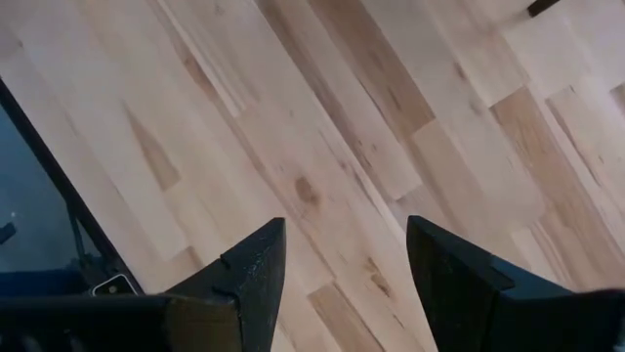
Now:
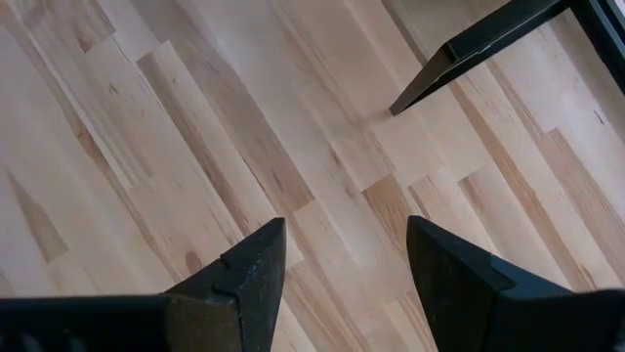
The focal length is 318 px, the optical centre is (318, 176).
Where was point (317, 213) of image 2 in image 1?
[438, 133]
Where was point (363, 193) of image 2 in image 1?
[491, 109]
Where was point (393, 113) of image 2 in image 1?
[531, 15]
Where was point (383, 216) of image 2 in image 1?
[514, 134]
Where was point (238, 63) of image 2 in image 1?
out of view
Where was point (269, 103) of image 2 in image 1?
[385, 13]
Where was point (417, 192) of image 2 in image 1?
[556, 105]
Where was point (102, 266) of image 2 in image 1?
[213, 194]
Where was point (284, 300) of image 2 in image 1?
[400, 227]
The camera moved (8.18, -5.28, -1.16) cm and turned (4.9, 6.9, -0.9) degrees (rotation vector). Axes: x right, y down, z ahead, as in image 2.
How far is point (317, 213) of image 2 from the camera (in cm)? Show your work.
Match in image 1: (438, 133)
Lens distortion: small
Corrected for the turn = (438, 133) rotated by (-4.9, -6.9, 0.9) degrees = (396, 163)
Disparity in x = 396 - 317 = 79 px
Pixels from centre = 396 - 318 = 78 px
Depth = (focal length · move right - pixels from centre · move ahead) / disparity = (318 · 8.18 - 78 · (-1.16)) / 79 = (2601.24 - (-90.48)) / 79 = 2691.72 / 79 = 34.1 cm
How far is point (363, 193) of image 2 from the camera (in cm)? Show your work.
Match in image 1: (491, 109)
Lens distortion: small
Corrected for the turn = (491, 109) rotated by (-4.9, -6.9, 0.9) degrees = (443, 142)
Disparity in x = 443 - 363 = 80 px
Pixels from centre = 443 - 318 = 125 px
Depth = (focal length · move right - pixels from centre · move ahead) / disparity = (318 · 8.18 - 125 · (-1.16)) / 80 = (2601.24 - (-145)) / 80 = 2746.24 / 80 = 34.3 cm
